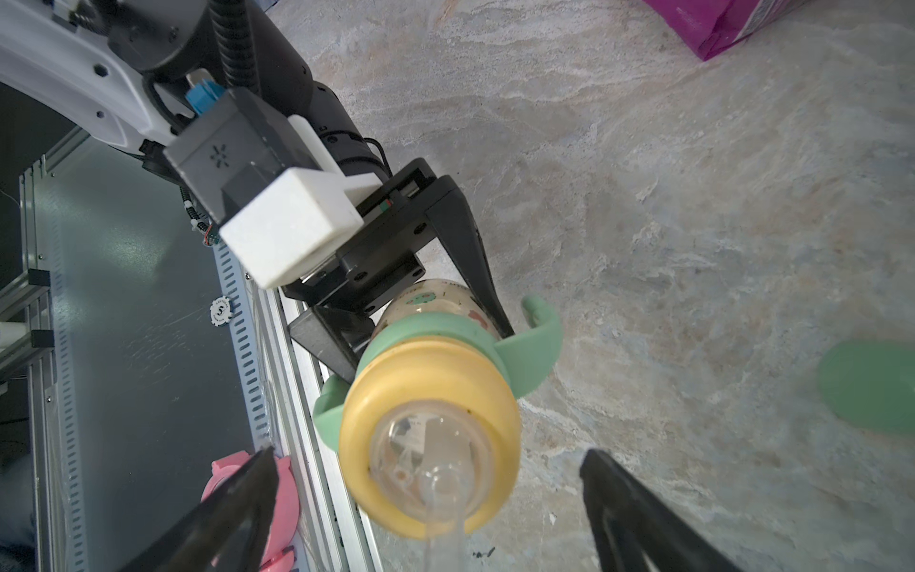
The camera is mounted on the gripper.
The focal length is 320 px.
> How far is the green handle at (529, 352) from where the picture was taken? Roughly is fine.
I'd estimate 13 centimeters.
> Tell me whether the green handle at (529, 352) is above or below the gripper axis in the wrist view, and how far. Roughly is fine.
Target offset 1 centimeter up.
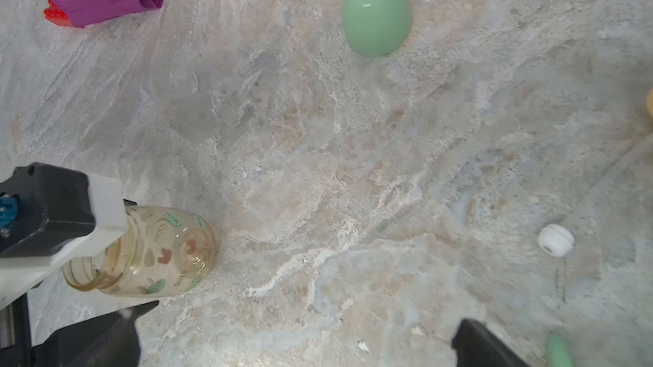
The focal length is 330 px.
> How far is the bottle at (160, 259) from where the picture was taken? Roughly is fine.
I'd estimate 26 centimeters.
